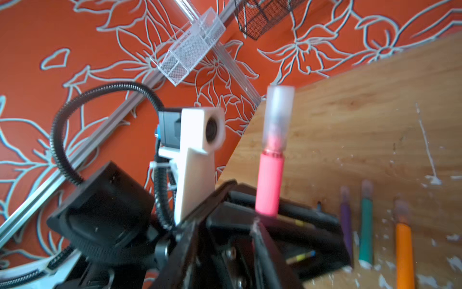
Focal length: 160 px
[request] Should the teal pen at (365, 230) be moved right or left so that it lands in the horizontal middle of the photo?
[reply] Left
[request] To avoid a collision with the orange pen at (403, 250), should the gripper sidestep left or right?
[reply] Left
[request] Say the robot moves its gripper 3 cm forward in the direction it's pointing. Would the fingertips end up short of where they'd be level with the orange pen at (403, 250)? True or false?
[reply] True
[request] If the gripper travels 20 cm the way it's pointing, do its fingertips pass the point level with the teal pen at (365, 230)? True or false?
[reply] True
